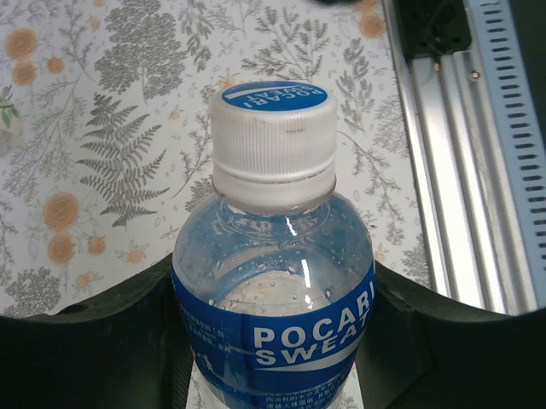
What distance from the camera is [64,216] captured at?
1.162 feet

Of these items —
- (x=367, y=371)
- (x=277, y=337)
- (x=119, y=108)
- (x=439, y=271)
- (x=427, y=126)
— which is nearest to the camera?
(x=277, y=337)

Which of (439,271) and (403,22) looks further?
(403,22)

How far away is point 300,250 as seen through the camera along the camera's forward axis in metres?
0.081

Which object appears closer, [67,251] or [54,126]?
[67,251]

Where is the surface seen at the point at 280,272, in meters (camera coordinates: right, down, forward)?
(0.002, 0.016, 0.079)

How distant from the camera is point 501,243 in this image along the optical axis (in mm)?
321

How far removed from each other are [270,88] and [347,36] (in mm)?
345

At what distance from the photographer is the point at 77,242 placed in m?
0.348

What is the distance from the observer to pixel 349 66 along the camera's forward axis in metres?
0.362

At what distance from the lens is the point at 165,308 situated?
0.091 meters

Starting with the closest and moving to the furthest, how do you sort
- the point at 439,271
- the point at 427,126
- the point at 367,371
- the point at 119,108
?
1. the point at 367,371
2. the point at 439,271
3. the point at 427,126
4. the point at 119,108

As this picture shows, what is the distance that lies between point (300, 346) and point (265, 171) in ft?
0.137

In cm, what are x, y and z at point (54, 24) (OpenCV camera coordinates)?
(-25.9, -21.8, 39.8)

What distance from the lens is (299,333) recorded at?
0.077 meters

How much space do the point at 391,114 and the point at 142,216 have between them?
0.282 m

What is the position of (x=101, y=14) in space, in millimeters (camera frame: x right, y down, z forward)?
(-202, -229, 396)

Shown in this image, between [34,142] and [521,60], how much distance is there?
53.9cm

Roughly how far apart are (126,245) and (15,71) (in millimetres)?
255

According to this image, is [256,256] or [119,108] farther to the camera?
[119,108]

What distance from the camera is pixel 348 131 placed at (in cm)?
35.0

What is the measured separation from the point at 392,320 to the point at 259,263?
0.115ft

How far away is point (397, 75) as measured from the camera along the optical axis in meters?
0.358
